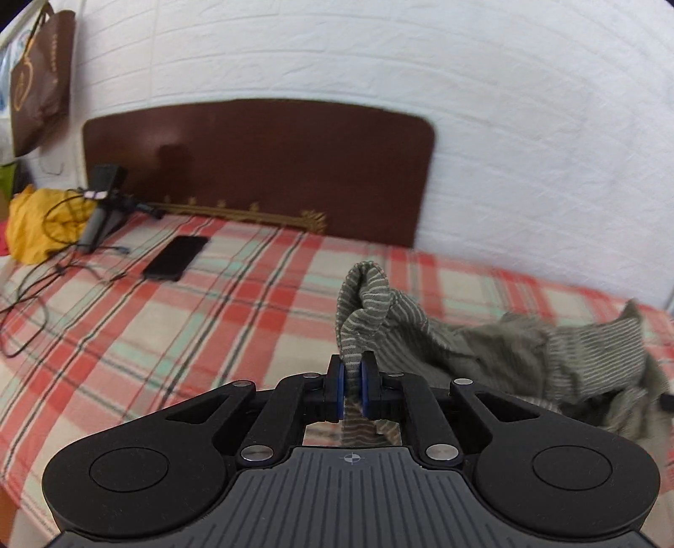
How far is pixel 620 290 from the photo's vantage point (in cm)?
56.0

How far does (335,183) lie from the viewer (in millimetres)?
543

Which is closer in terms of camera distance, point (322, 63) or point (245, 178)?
point (322, 63)

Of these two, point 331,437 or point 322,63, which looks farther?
point 322,63

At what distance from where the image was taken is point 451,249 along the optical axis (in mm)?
592

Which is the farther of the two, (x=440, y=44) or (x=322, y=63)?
(x=322, y=63)

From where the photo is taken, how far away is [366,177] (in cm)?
52.8

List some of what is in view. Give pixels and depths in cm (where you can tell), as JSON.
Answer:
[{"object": "yellow cloth", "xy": [34, 228]}, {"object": "small tripod", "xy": [101, 207], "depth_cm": 46.7}, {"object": "brown bag", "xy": [38, 80]}, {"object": "black phone", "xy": [177, 257], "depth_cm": 46.9}, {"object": "striped garment", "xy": [371, 304], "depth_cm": 15.2}, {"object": "dark brown headboard", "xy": [261, 160], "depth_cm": 53.7}]

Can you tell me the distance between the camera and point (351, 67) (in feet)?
1.442

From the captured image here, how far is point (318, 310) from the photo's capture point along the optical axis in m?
0.407

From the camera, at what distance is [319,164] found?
52.7cm

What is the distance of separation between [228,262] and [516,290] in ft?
1.584

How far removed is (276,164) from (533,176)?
0.475 meters

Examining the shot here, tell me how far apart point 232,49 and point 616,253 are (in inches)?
35.46

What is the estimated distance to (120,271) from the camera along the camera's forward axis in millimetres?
425

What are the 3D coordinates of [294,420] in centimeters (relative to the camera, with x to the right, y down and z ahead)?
(-1.4, 3.4, 7.5)

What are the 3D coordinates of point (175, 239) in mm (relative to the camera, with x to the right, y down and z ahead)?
(-324, -87, 520)

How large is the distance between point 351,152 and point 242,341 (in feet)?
1.172
